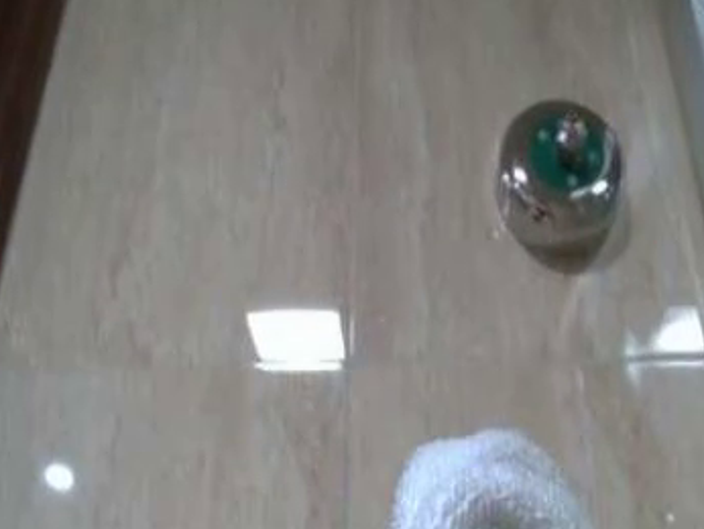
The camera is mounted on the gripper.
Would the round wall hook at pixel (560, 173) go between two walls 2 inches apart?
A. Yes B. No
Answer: B.
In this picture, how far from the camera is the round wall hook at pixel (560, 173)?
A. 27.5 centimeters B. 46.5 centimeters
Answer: B.
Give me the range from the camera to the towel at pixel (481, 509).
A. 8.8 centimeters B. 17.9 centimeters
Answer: B.
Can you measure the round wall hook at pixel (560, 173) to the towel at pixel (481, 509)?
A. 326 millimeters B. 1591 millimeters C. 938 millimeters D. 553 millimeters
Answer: A.
